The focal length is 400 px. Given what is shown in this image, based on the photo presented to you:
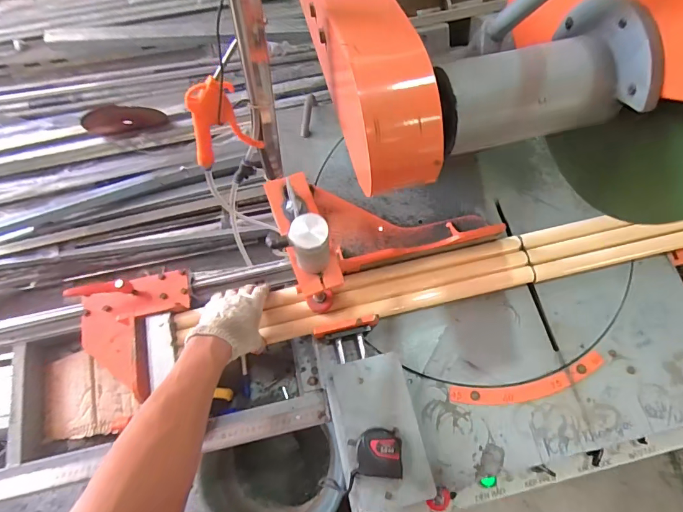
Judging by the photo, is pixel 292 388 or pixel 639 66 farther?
pixel 292 388

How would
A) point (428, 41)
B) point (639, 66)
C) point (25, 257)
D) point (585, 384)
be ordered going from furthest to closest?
point (25, 257), point (585, 384), point (428, 41), point (639, 66)

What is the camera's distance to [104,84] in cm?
153.8

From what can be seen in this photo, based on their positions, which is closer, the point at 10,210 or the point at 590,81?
the point at 590,81

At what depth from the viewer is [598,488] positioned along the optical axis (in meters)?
1.182

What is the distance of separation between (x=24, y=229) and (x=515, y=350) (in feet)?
4.891

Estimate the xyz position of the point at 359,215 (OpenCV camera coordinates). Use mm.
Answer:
(31, -72, 708)

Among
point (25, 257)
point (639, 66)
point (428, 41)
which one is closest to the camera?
point (639, 66)

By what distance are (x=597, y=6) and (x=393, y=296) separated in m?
0.446

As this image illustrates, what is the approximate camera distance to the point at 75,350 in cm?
75.3

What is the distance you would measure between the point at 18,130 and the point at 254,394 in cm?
154.8

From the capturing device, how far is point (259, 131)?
1.806ft

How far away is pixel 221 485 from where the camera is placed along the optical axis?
1.150 meters

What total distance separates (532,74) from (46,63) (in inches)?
72.82

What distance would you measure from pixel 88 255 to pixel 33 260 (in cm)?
19.9

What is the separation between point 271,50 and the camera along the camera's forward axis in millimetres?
1445

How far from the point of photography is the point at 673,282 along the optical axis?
674 mm

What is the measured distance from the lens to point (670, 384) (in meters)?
0.622

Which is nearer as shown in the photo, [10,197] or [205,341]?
[205,341]

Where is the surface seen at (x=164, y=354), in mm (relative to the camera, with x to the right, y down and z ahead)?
(-274, 152, 621)

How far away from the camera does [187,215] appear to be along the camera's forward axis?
142.5 cm

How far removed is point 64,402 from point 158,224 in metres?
0.815

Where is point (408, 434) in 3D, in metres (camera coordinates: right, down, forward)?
(0.097, 0.256, 0.579)
